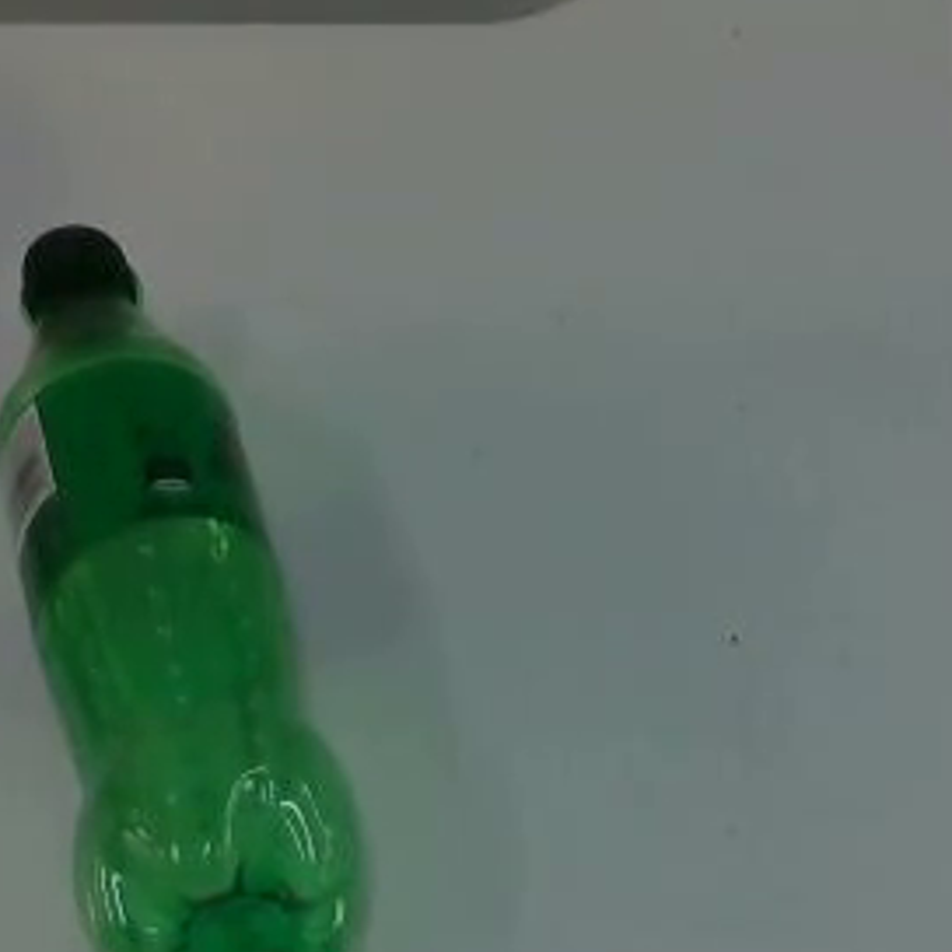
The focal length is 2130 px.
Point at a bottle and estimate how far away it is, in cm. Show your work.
Position in the image: (218, 848)
Opposite edges: (36, 636), (280, 591)
Span in pixels = sqrt((280 - 36)^2 + (636 - 591)^2) = 248 px
Real span ≈ 5.5 cm
Depth = focal length * real span / span in pixels = 2130 * 5.5 / 248 = 47.2 cm
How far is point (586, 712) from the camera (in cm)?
51.6
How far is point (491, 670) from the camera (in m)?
0.53
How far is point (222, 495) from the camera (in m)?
0.49
